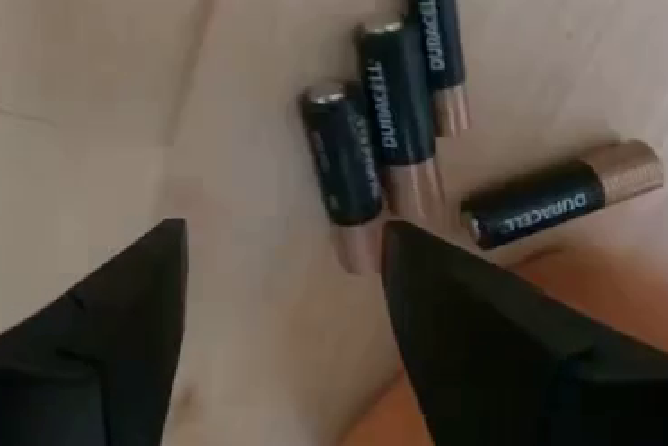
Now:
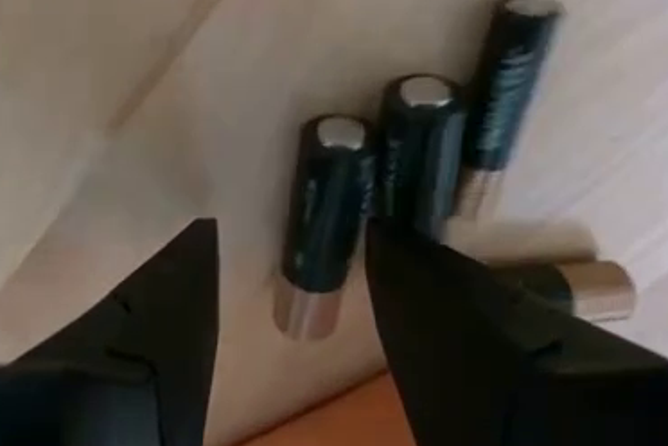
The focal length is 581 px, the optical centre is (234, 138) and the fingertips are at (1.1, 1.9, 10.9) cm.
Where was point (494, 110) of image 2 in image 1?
[430, 35]
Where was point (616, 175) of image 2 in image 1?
[591, 62]
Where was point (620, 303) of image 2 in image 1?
[649, 176]
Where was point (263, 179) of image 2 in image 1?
[290, 146]
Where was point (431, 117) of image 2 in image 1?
[391, 45]
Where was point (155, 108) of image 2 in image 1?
[191, 116]
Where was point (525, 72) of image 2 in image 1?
[436, 1]
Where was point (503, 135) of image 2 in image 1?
[445, 54]
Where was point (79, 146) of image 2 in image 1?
[151, 159]
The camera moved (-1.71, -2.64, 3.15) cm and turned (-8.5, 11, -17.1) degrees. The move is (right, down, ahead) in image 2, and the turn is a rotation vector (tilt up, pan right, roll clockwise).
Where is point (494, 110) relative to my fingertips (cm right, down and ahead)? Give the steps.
Same point in image 1: (430, 35)
Lens distortion: small
Without the rotation = (430, 35) rotated by (8.5, -11, 17.1) degrees = (351, -3)
Disparity in x = 351 − 494 = -143 px
Pixels from centre = 351 − 234 = 117 px
Depth = (focal length × move right − pixels from centre × move ahead) ÷ disparity = (581 × (-1.71) − 117 × 3.15) ÷ (-143) = (-993.51 − 368.55) ÷ (-143) = -1362.06 ÷ (-143) = 9.5 cm
Right of the camera = (x − centre x) × depth ÷ focal length = (494 − 234) × 9.5 ÷ 581 = 4.3 cm
Down from the camera = (y − centre y) × depth ÷ focal length = (110 − 138) × 9.5 ÷ 581 = -0.5 cm
Offset = (right, down, depth) − fingertips = (4.3, -0.5, 9.5) − (1.1, 1.9, 10.9) = (3.2, -2.4, -1.4) cm
Would the fingertips close on that exact spot? no
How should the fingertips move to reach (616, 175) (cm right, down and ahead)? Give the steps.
Same point in image 1: (591, 62)
Lens distortion: small
Without the rotation = (591, 62) rotated by (8.5, -11, 17.1) degrees = (476, 70)
Disparity in x = 476 − 616 = -140 px
Pixels from centre = 476 − 234 = 242 px
Depth = (focal length × move right − pixels from centre × move ahead) ÷ disparity = (581 × (-1.71) − 242 × 3.15) ÷ (-140) = (-993.51 − 762.3) ÷ (-140) = -1755.81 ÷ (-140) = 12.5 cm
Right of the camera = (x − centre x) × depth ÷ focal length = (616 − 234) × 12.5 ÷ 581 = 8.2 cm
Down from the camera = (y − centre y) × depth ÷ focal length = (175 − 138) × 12.5 ÷ 581 = 0.8 cm
Offset = (right, down, depth) − fingertips = (8.2, 0.8, 12.5) − (1.1, 1.9, 10.9) = (7.1, -1.1, 1.6) cm
Would the fingertips close on that exact spot? no
